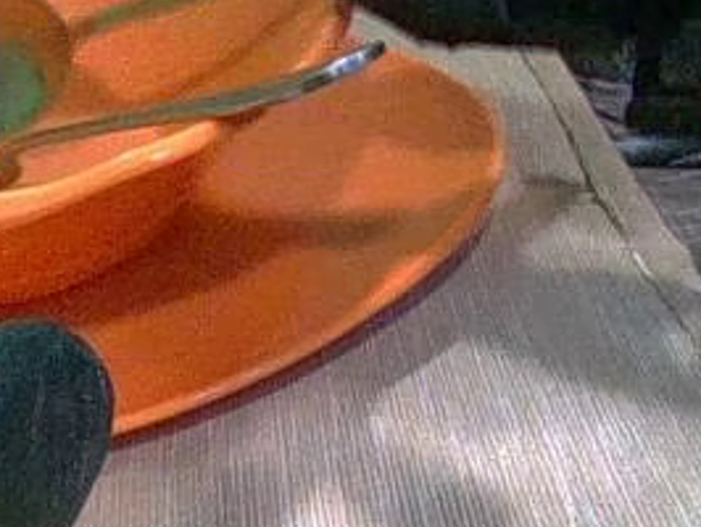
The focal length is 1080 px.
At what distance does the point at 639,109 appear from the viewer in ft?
0.618

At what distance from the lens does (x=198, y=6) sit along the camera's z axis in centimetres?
28.9

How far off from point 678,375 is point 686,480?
0.027 meters

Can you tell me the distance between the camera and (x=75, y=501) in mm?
93

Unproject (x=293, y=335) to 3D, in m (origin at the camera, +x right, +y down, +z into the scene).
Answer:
(-0.012, 0.015, 0.214)

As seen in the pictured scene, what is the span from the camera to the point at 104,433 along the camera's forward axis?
102mm

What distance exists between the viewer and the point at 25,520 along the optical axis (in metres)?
0.080

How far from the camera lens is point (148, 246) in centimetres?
24.7

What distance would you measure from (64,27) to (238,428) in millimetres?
127

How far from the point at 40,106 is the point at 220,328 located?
9.2 cm

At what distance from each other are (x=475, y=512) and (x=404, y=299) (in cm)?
6.2

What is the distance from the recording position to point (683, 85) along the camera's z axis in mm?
182

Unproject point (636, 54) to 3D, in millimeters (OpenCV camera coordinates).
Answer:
(48, -35, 182)

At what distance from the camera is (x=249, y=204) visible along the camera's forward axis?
25.8 cm

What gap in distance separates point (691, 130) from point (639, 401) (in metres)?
0.053

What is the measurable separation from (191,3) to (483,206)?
105 mm

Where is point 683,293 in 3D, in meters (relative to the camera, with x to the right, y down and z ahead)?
(0.071, 0.007, 0.230)

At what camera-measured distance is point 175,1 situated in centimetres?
28.9
